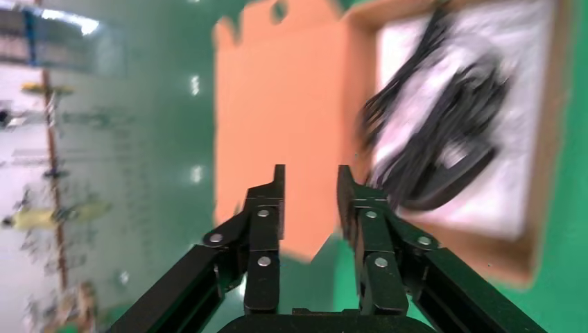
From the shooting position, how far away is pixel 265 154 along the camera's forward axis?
397 mm

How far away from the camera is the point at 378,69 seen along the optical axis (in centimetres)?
32.7

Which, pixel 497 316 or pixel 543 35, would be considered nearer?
pixel 497 316

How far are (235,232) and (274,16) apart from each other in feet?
1.174

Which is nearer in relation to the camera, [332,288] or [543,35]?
[543,35]

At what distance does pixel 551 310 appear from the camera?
0.816ft

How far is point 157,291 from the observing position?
83 millimetres

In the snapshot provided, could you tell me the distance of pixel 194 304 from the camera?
8.8 cm

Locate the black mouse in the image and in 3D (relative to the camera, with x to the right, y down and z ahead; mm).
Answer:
[433, 197], at (134, 26, 291)

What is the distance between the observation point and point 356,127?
0.335 meters

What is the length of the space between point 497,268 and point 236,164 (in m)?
0.333

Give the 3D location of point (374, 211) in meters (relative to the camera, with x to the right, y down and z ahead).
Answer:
(0.032, 0.017, 0.122)

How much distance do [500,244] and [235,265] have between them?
25.8cm

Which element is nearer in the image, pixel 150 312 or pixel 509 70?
pixel 150 312

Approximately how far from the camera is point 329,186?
0.330 meters

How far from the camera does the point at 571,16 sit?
0.724ft

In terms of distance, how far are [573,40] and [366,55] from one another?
169 mm

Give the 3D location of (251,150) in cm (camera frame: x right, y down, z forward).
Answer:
(-6.0, -2.6, 41.6)
